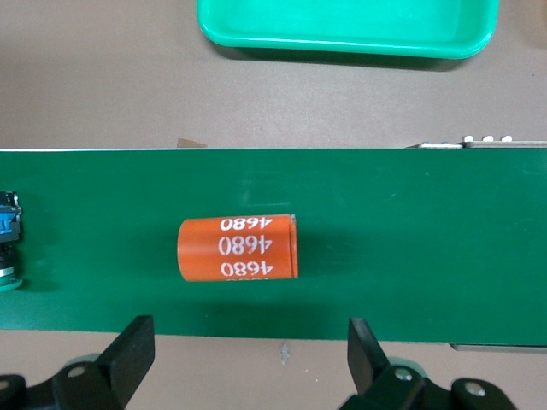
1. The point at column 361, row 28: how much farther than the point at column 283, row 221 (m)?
0.093 m
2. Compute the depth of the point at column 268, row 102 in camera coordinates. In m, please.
0.313 m
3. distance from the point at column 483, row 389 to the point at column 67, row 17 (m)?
0.418 m
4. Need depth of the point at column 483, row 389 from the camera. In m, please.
0.093 m
